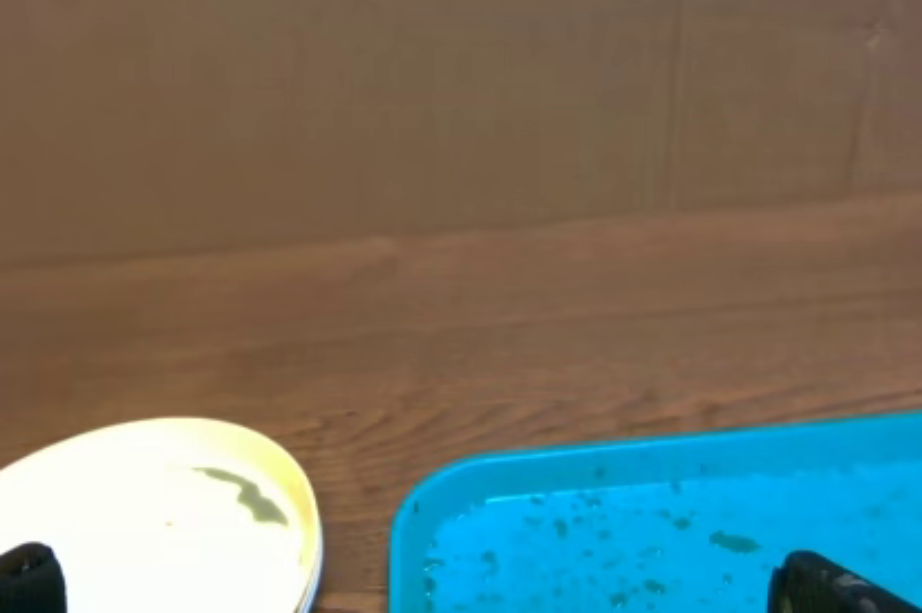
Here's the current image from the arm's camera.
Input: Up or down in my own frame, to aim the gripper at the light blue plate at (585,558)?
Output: down
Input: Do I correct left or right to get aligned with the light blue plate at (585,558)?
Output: right
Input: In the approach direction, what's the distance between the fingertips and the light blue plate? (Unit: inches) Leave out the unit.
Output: 6.2
